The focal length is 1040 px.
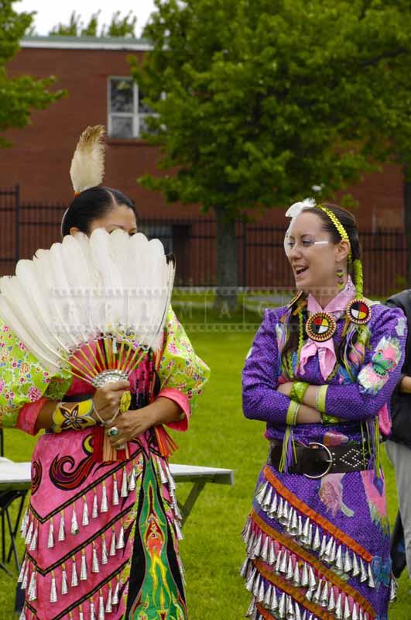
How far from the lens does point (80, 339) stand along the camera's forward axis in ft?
11.2

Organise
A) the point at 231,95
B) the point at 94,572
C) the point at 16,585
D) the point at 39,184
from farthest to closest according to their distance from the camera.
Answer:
the point at 39,184, the point at 231,95, the point at 16,585, the point at 94,572

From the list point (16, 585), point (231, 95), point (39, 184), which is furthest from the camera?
point (39, 184)

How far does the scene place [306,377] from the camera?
371 cm

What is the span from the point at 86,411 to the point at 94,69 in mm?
26248

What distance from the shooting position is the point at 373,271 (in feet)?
94.6

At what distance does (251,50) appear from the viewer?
71.1ft

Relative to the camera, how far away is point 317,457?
144 inches

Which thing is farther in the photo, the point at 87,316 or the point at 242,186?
the point at 242,186

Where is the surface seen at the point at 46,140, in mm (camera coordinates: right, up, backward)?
(-4378, 4644, -28688)

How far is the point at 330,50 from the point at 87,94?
952 cm

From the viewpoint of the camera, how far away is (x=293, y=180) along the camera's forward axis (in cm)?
2222

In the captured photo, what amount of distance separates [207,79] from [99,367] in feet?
62.8

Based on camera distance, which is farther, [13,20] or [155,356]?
[13,20]

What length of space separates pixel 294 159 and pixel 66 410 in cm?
1956

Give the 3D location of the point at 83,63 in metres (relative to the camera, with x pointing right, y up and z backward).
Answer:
(-3.33, 6.69, -28.45)

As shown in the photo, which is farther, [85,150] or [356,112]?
[356,112]

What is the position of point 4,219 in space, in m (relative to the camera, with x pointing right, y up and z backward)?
(-5.38, 2.41, -27.94)

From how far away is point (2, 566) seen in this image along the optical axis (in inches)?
228

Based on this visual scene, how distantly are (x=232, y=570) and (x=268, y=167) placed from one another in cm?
1519

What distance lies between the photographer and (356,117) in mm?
22109

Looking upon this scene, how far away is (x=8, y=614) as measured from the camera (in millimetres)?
5398

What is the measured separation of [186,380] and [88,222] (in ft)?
2.09
